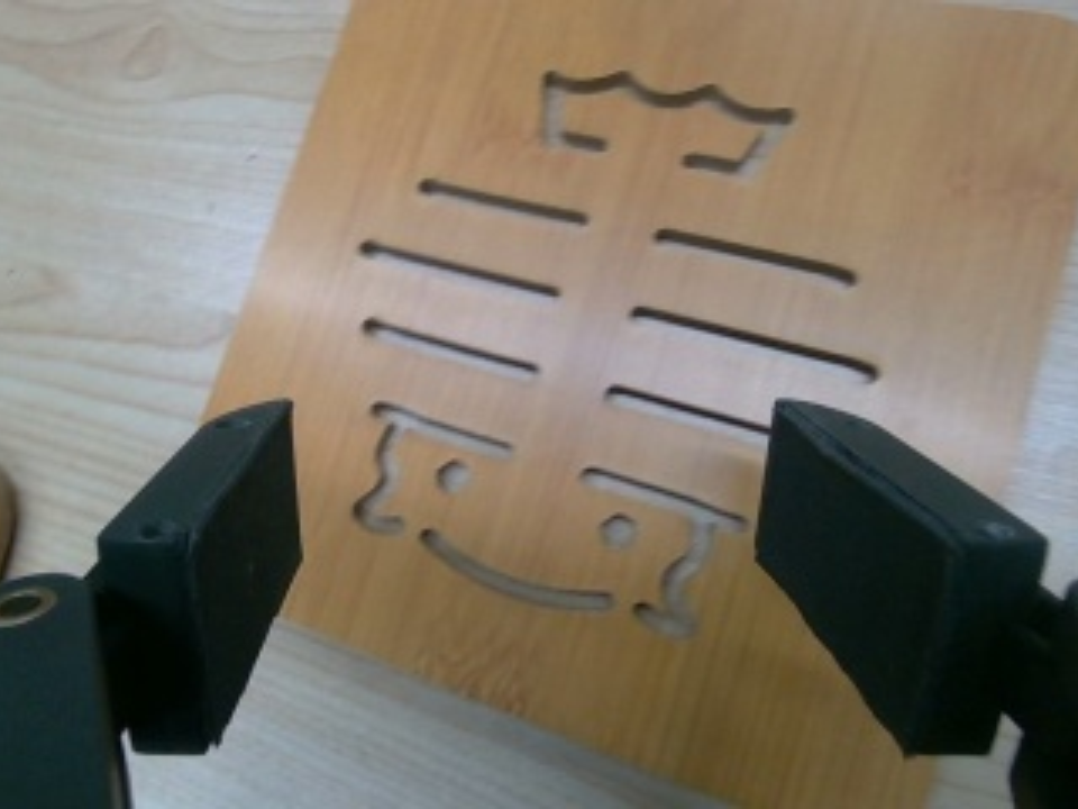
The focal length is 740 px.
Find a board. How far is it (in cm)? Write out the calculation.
Location: (651, 214)
Edges: (267, 242), (1016, 442)
Size in pixels = sqrt((1016 - 267)^2 + (442 - 242)^2) = 775 px
Actual size: about 14.2 cm
Distance = focal length * actual size / size in pixels = 740 * 14.2 / 775 = 13.6 cm
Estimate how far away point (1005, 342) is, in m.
0.12
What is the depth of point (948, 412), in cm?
11.9
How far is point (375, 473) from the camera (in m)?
0.14
